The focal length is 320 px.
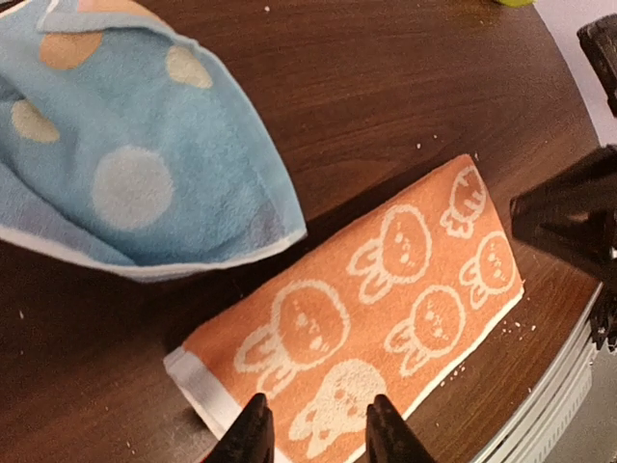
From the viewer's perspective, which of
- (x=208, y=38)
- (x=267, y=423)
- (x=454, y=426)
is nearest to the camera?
(x=267, y=423)

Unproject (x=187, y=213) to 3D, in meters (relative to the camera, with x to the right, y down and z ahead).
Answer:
(-0.068, -0.014, 0.161)

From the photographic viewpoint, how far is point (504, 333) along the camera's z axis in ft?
0.82

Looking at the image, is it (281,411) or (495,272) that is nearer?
(281,411)

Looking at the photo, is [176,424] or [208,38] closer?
[176,424]

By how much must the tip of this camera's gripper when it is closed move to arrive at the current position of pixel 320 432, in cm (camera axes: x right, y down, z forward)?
(0.1, 5.9, 7.5)

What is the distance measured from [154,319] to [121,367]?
3.4 cm

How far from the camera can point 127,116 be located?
14.5cm

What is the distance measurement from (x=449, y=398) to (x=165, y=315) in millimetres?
215

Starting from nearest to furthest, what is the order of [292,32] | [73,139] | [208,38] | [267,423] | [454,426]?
1. [267,423]
2. [73,139]
3. [208,38]
4. [292,32]
5. [454,426]

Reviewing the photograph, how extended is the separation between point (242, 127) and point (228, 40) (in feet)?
0.23

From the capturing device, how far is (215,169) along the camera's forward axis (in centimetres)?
16.8

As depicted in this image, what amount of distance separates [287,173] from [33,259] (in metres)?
0.16

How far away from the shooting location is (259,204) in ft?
0.57

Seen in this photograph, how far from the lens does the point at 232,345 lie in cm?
15.3

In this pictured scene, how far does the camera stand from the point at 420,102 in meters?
0.23

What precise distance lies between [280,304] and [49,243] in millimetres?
118

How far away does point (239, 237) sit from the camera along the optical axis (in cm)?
16.8

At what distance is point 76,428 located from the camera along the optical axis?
0.420 ft

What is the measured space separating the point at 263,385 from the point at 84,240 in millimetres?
115

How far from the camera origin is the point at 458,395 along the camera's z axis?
0.23 metres

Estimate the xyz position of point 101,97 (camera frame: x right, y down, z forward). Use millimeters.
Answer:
(-118, -78, 139)

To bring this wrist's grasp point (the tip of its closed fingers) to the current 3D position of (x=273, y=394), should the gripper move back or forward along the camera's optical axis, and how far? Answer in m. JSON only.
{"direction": "forward", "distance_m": 0.065}

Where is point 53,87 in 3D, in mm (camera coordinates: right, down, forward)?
(-133, -78, 114)

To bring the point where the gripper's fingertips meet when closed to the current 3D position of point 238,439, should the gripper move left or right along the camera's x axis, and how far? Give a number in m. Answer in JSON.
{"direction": "left", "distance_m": 0.020}

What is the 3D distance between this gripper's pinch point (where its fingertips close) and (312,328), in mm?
76
